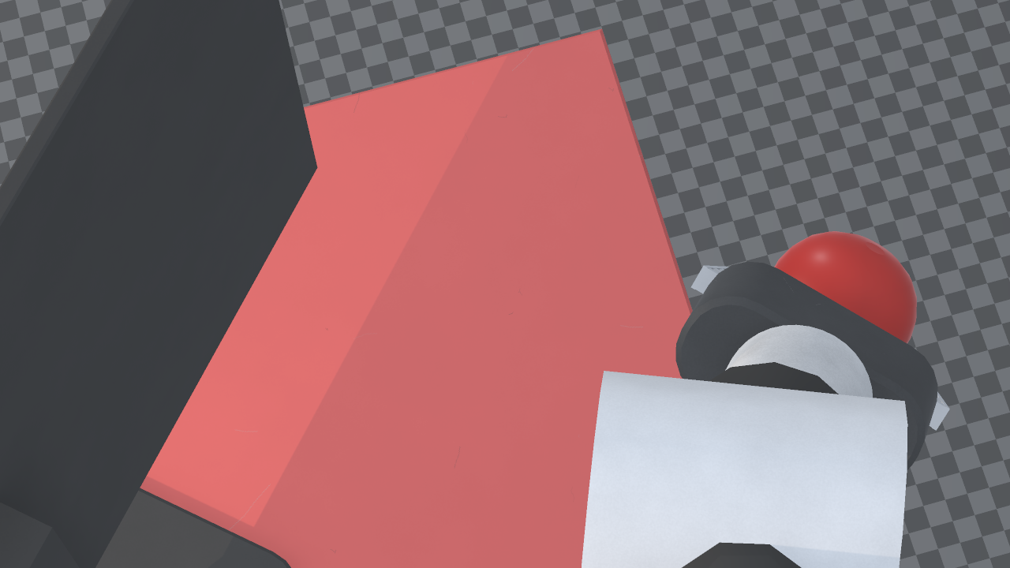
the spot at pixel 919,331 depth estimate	2.30 meters.
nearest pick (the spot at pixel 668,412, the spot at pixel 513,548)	The spot at pixel 668,412.
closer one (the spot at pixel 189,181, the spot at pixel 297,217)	The spot at pixel 189,181.
